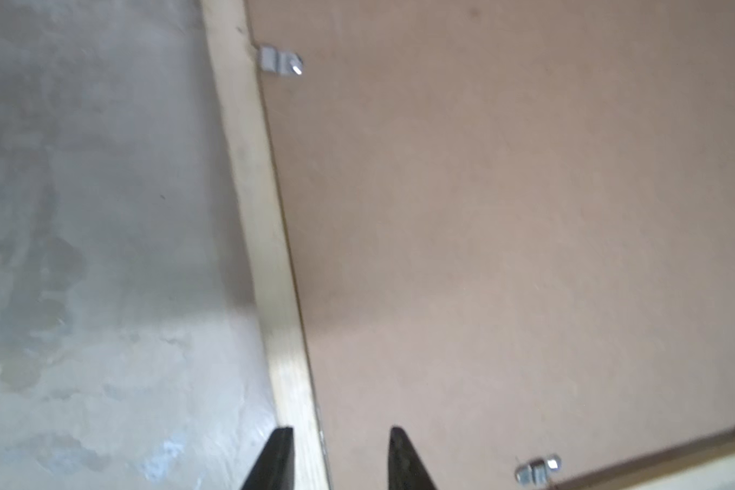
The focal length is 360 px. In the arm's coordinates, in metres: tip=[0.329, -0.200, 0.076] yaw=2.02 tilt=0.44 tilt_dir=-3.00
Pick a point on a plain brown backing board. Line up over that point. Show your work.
Plain brown backing board: pixel (573, 127)
Where the gripper would land: (317, 374)
Gap right in the image ≈ 0.117 m
Gap up in the image ≈ 0.095 m
Image right, in the arm's axes = (cos(yaw), sin(yaw)) = (cos(2.02), sin(2.02)) = (-0.434, 0.901)
Image up, in the arm's axes = (-sin(yaw), cos(yaw)) = (-0.901, -0.434)
Move = gap right × image right + gap up × image up = 0.117 × (-0.434, 0.901) + 0.095 × (-0.901, -0.434) = (-0.136, 0.064) m
Goal = tip + move = (0.329, -0.200) + (-0.136, 0.064) = (0.193, -0.136) m
Distance to move = √((-0.136)² + 0.064²) = 0.150 m
Lined up before moving (within 0.02 m)? 0.150 ≥ 0.02, so no
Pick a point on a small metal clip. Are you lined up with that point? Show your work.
Small metal clip: pixel (534, 473)
Where the gripper would land: (317, 374)
Gap right in the image ≈ 0.105 m
Gap up in the image ≈ -0.056 m
Image right, in the arm's axes = (cos(yaw), sin(yaw)) = (cos(2.02), sin(2.02)) = (-0.434, 0.901)
Image up, in the arm's axes = (-sin(yaw), cos(yaw)) = (-0.901, -0.434)
Move = gap right × image right + gap up × image up = 0.105 × (-0.434, 0.901) + (-0.056) × (-0.901, -0.434) = (0.005, 0.119) m
Goal = tip + move = (0.329, -0.200) + (0.005, 0.119) = (0.334, -0.081) m
Distance to move = √(0.005² + 0.119²) = 0.119 m
Lined up (within 0.02 m)? 0.119 ≥ 0.02, so no
